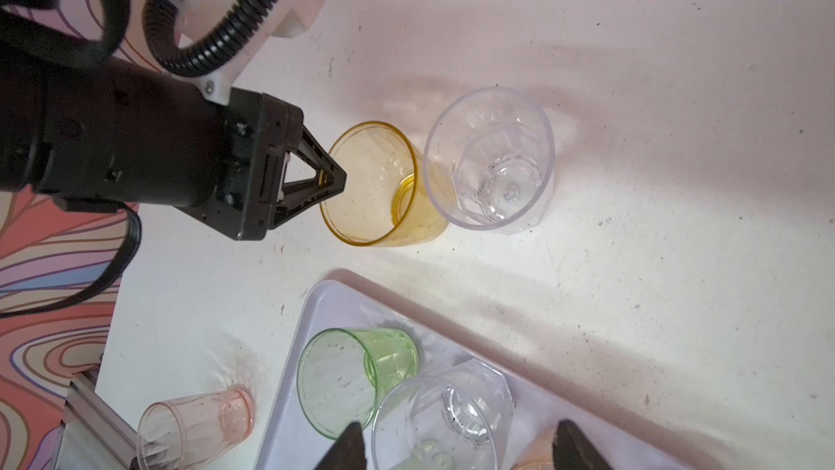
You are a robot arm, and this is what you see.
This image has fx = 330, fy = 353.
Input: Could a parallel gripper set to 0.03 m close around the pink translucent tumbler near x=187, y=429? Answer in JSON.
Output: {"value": false}
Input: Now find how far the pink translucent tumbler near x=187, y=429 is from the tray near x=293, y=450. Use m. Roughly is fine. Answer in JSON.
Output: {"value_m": 0.10}
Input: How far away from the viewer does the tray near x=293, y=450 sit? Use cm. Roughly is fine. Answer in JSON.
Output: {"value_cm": 35}
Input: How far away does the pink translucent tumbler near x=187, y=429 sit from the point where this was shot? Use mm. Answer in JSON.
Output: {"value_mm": 324}
